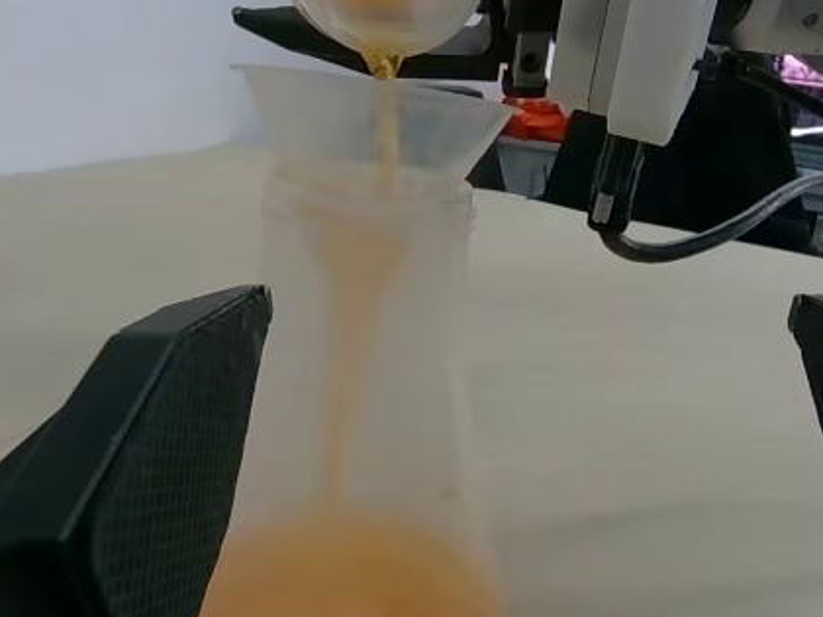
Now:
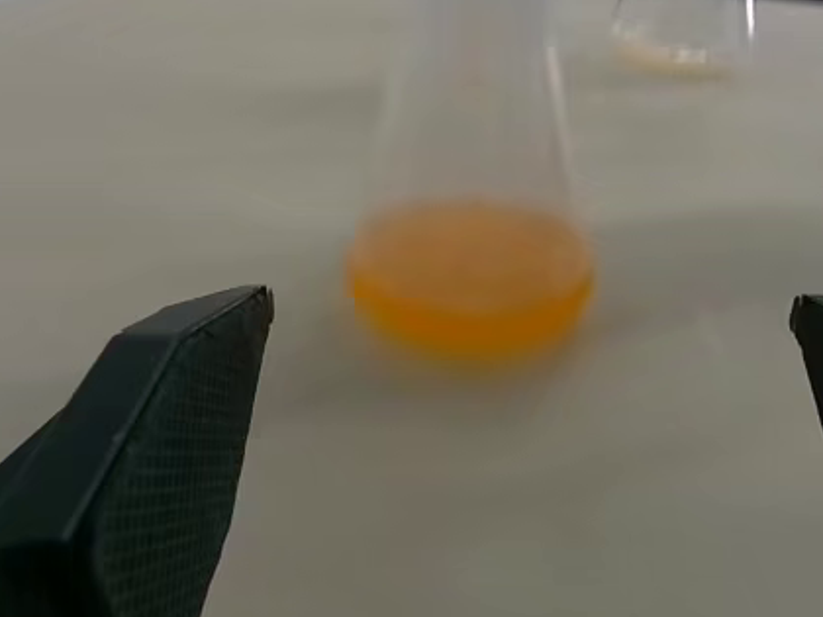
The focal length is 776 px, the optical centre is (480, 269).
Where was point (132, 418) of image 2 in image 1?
on the gripper
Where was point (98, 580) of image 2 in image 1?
on the gripper
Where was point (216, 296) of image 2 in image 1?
on the gripper
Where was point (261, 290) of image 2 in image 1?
on the gripper
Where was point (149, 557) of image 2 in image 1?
on the gripper
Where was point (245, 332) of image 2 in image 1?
on the gripper
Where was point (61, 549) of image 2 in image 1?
on the gripper
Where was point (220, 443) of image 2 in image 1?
on the gripper
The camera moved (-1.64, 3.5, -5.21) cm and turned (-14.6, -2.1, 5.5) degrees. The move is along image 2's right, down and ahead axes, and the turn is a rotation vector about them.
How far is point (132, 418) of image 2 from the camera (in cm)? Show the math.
Same point in image 1: it moves with the camera, so can't triangulate
Depth ≈ 6.4 cm
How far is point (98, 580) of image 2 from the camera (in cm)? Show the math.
Same point in image 1: it moves with the camera, so can't triangulate
Depth ≈ 5.7 cm
